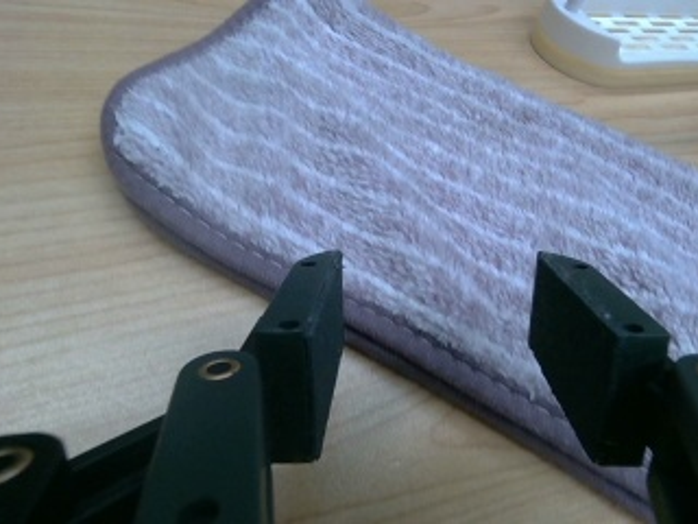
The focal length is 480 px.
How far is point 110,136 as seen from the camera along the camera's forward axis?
16.3 centimetres

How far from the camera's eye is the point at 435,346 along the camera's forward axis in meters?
0.132

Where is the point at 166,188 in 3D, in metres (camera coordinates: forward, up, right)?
(0.154, 0.023, -0.057)

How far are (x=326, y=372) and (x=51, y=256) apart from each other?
0.342 ft

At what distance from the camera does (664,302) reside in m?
0.160

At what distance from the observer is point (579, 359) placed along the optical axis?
0.254 feet

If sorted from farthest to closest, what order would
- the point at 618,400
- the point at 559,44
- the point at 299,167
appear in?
the point at 559,44
the point at 299,167
the point at 618,400

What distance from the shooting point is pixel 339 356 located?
94 mm

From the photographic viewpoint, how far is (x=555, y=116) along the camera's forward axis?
220mm

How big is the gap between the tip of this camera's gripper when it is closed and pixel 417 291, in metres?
0.034

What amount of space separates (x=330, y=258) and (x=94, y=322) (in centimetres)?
7.6

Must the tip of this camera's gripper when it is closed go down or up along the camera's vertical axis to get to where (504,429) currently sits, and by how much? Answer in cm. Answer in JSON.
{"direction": "down", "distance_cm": 3.9}

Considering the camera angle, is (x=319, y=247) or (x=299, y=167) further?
(x=299, y=167)

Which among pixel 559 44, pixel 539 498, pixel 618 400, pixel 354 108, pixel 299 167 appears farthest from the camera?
pixel 559 44

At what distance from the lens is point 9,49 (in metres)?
0.196

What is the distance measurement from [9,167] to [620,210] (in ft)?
0.728

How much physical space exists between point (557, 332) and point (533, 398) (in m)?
0.048

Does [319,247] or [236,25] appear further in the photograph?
[236,25]

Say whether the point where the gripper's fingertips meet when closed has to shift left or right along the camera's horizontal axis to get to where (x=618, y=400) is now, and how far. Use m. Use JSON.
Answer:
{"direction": "right", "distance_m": 0.021}

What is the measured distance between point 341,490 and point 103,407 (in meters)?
0.061

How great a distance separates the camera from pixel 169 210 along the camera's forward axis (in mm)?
151

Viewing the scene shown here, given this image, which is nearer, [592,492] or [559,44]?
[592,492]

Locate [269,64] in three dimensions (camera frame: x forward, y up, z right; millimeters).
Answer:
(210, 86, -34)

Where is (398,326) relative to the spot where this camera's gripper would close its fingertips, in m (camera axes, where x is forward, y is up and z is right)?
(0.022, -0.011, -0.006)

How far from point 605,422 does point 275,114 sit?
16.4 centimetres

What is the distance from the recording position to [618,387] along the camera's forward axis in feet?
0.221

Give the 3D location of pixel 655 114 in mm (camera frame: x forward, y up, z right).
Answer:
(235, 78, 162)
